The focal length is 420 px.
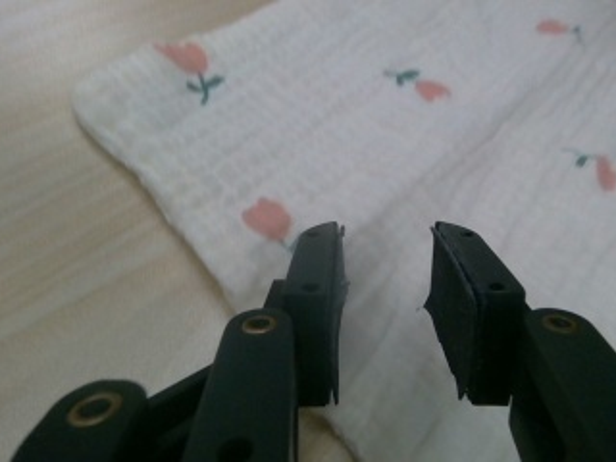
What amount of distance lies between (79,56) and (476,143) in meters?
0.150

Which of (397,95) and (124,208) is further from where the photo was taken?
(397,95)

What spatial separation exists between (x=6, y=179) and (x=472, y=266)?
5.06 inches

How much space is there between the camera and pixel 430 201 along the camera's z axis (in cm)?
14.5

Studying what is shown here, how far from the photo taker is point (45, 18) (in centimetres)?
15.9

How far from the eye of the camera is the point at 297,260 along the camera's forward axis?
3.36 inches

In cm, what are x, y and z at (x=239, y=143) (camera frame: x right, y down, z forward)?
(-2.3, -3.0, 14.5)

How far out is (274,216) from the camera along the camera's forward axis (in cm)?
13.3

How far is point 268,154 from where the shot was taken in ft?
0.474

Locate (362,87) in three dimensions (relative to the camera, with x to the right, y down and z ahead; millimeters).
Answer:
(22, -58, 168)

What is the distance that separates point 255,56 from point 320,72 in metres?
0.026

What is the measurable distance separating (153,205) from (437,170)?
9.9cm

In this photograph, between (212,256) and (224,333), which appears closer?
(224,333)

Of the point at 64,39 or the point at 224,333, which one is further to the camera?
the point at 64,39

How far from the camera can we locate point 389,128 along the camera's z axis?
0.523 ft

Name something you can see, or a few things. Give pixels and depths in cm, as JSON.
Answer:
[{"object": "cloth", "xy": [478, 126], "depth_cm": 16.8}]

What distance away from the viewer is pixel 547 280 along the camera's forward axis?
137 mm

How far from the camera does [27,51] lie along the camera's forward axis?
151mm
